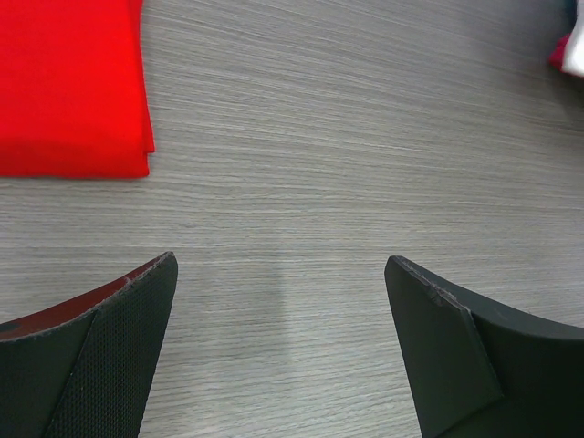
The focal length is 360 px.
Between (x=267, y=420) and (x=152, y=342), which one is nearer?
(x=152, y=342)

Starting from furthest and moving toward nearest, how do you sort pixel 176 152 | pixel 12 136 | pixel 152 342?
1. pixel 176 152
2. pixel 12 136
3. pixel 152 342

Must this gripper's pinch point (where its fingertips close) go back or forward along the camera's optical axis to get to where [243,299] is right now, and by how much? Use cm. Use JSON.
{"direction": "forward", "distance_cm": 9.0}

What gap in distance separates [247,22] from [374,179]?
0.585 feet

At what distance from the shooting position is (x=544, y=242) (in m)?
0.371

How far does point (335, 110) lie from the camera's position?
320 millimetres

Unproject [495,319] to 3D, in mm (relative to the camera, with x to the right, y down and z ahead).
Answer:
(46, 22, 80)

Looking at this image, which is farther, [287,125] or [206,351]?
[287,125]

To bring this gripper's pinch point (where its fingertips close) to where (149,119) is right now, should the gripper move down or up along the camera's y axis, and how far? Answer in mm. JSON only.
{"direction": "up", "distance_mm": 84}

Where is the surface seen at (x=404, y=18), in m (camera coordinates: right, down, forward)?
(0.126, -0.228, 0.400)

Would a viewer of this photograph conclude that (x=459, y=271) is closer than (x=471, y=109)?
Yes

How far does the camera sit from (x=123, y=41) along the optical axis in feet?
0.750

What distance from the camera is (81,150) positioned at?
20.5cm

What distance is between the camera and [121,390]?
101 millimetres

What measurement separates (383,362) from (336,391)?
44 mm

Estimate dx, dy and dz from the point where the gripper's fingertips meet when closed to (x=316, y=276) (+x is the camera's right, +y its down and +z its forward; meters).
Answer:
(0.020, 0.023, 0.114)

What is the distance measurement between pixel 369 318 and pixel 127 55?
0.246m

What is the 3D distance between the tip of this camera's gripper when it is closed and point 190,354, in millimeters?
110

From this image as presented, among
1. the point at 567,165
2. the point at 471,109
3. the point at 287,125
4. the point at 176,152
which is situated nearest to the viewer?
the point at 176,152

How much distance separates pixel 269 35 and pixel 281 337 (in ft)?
0.845

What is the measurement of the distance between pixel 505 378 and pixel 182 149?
236mm

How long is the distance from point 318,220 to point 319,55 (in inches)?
6.48

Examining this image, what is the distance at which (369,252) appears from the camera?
0.288m

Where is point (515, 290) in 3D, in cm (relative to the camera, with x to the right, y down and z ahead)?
(20.9, 6.6, 33.4)

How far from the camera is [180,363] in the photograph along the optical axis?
0.214m

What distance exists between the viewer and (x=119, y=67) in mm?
222

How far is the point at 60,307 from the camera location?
0.303ft
